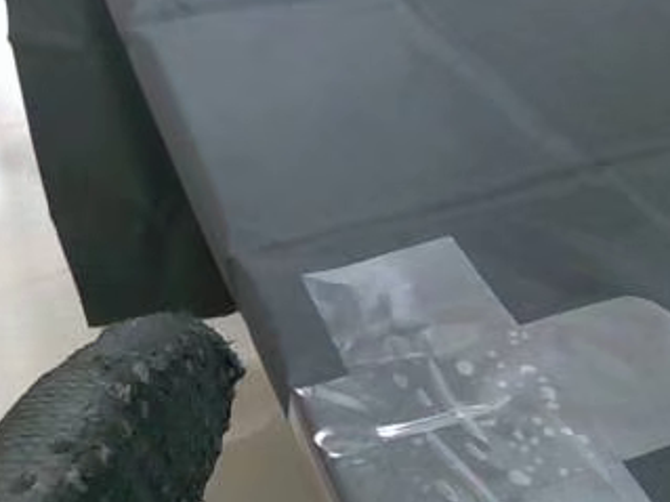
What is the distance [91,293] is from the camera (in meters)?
1.007

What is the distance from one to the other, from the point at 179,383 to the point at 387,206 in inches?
8.86

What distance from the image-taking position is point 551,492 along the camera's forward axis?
8.25 inches

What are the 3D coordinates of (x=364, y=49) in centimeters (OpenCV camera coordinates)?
(1.4, -9.5, 40.2)

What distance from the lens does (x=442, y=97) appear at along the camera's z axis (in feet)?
1.196

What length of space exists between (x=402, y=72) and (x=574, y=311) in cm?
16.5

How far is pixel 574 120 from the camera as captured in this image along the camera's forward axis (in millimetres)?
347

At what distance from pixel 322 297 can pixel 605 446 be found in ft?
0.338

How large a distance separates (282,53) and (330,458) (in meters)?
0.229

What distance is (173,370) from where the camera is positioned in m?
0.088

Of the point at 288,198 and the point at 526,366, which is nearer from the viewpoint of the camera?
the point at 526,366

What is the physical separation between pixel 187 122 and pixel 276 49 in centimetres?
6.7

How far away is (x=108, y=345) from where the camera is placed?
3.41 inches

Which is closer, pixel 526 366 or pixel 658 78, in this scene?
pixel 526 366

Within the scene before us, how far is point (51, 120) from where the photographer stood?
846 millimetres

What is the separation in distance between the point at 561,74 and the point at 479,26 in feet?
0.193

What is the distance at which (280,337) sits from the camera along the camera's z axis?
268mm

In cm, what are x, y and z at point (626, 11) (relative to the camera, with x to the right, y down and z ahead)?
(15.3, -12.6, 43.4)

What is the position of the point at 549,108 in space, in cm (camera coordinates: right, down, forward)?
(9.1, -6.1, 35.5)

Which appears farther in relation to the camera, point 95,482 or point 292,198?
point 292,198

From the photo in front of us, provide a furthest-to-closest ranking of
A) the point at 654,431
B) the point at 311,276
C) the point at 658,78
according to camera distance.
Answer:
1. the point at 658,78
2. the point at 311,276
3. the point at 654,431

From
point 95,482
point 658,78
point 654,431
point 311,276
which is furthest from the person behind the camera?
point 658,78

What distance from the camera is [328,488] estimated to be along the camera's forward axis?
0.738ft
